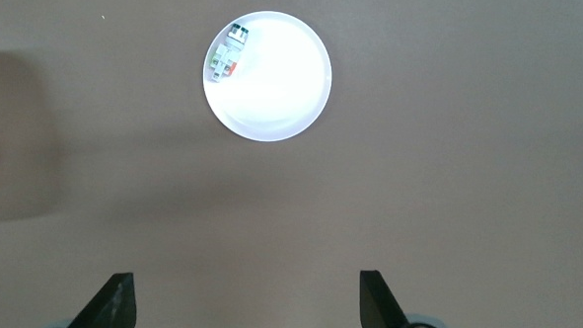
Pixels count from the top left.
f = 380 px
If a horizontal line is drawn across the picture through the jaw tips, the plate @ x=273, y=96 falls above it.
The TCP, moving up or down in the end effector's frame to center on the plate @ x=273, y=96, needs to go 77 mm up.
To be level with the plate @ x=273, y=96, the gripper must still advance 416 mm.
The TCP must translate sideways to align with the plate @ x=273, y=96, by 16 mm to the right.
